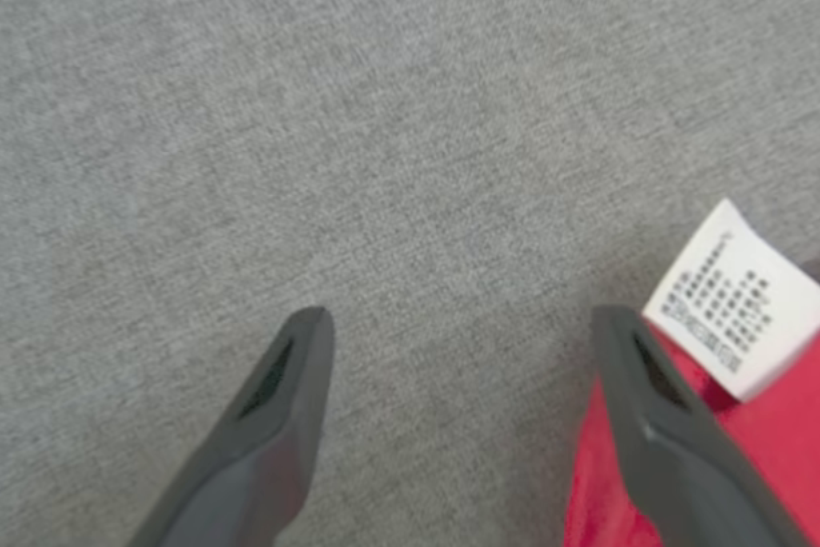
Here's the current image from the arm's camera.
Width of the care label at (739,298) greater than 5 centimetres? No.
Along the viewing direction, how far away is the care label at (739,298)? Roughly 4.5 inches.
